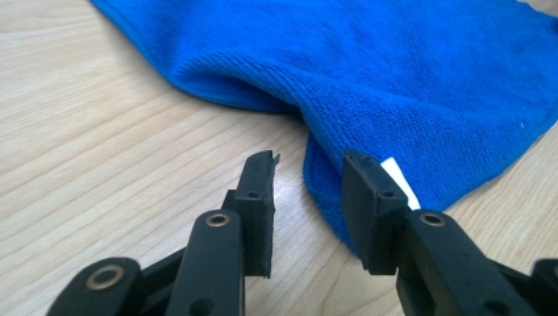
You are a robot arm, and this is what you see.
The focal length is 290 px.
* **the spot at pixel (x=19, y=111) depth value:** 0.141 metres
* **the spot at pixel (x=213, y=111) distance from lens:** 0.152 metres
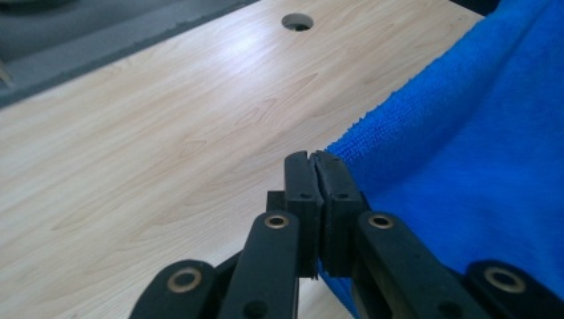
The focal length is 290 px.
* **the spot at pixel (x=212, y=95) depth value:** 0.350 metres
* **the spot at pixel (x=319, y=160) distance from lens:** 0.105 metres
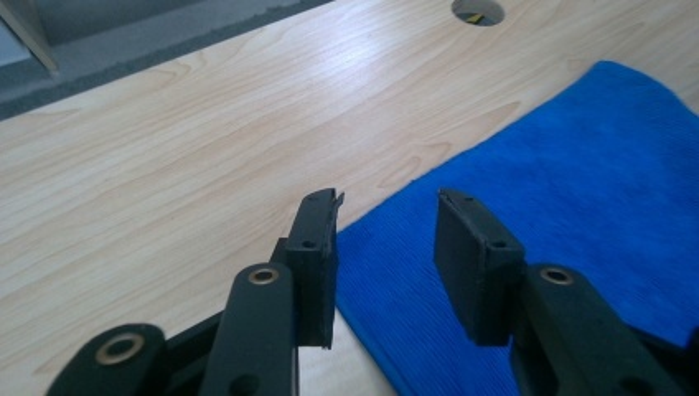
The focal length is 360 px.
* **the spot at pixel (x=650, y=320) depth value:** 0.183 metres
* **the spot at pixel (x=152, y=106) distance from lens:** 0.256 metres
